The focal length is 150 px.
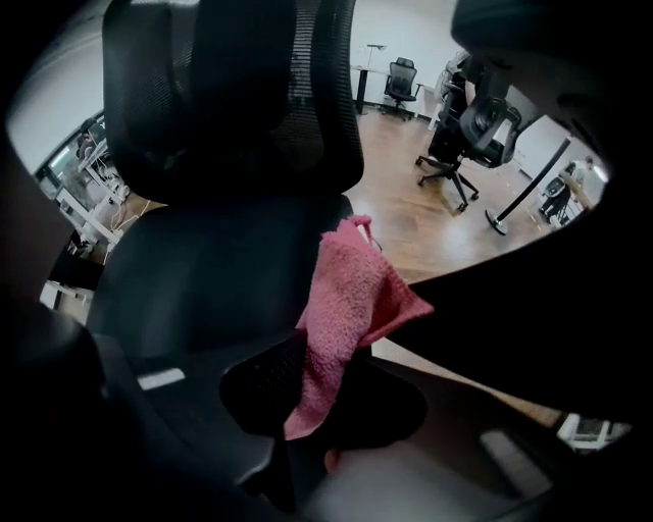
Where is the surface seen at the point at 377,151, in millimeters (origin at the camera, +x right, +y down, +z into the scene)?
(464, -994, 1217)

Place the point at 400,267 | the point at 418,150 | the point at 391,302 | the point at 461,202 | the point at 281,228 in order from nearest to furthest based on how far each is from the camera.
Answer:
the point at 391,302 < the point at 281,228 < the point at 400,267 < the point at 461,202 < the point at 418,150

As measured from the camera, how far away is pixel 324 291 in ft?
0.314

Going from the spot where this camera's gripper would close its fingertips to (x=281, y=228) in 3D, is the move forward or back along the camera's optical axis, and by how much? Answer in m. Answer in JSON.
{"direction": "forward", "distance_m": 0.073}

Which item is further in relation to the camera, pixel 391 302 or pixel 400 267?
pixel 400 267

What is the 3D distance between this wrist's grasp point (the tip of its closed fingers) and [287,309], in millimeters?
38

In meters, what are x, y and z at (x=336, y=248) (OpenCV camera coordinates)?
(0.006, -0.007, 0.097)

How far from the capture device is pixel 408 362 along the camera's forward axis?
552 millimetres

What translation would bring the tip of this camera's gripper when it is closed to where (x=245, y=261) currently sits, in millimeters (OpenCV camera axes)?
(-82, -50, 51)

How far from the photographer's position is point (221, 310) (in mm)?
129

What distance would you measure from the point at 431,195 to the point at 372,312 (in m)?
1.264

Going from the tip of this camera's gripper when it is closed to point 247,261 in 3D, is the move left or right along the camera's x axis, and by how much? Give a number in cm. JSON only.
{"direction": "left", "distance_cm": 7.9}

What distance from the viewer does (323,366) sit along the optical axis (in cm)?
8.2

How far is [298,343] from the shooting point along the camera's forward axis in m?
0.086

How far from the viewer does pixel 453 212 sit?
90.9cm

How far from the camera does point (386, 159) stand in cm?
115.7

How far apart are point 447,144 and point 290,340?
1458 mm

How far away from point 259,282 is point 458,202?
145.8 cm

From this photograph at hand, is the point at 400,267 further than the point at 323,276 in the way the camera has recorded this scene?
Yes

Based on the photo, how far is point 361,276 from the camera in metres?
0.091

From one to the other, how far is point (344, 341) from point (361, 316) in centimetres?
1.8

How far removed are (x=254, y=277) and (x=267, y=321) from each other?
0.047 metres

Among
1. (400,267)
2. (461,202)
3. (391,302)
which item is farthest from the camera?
(461,202)

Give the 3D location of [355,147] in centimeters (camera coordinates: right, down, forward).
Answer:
(3.5, -13.7, 16.3)

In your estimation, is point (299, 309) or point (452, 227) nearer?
point (299, 309)

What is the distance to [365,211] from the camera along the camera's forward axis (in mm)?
871

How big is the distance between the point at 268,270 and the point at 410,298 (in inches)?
5.10
